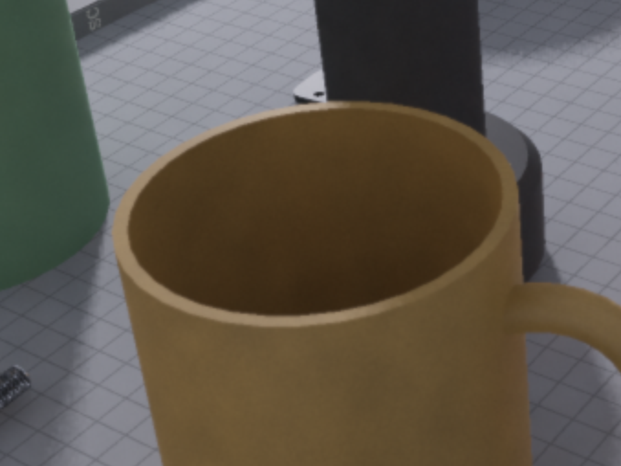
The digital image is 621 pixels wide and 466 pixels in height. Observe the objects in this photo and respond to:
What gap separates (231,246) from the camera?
0.356 meters

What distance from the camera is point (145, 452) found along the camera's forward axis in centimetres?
41.0

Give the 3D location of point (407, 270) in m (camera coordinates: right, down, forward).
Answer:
(0.023, 0.009, 0.364)

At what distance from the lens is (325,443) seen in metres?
0.295

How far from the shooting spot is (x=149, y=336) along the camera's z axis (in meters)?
0.303

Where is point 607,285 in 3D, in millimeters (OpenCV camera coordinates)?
(86, 15, 445)

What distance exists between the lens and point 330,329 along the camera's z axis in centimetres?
28.0

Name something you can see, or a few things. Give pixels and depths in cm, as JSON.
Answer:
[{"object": "mug", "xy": [363, 417], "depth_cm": 29.2}]

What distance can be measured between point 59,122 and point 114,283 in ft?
0.168

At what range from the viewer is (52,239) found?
1.581ft

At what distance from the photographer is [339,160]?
35.2 cm

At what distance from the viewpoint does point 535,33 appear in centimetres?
58.1
